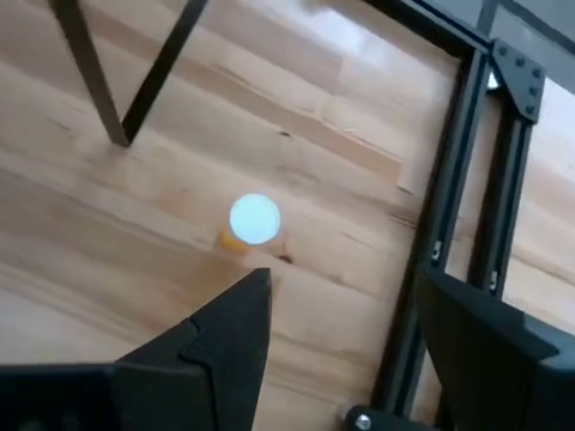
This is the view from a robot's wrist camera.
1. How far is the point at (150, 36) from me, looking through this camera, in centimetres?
It's roughly 27.3 cm from the lens.
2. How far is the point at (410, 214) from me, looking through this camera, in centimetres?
It's roughly 30.6 cm from the lens.
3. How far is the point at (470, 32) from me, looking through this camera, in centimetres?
It's roughly 33.9 cm from the lens.
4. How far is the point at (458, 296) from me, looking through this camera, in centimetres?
It's roughly 8.2 cm from the lens.
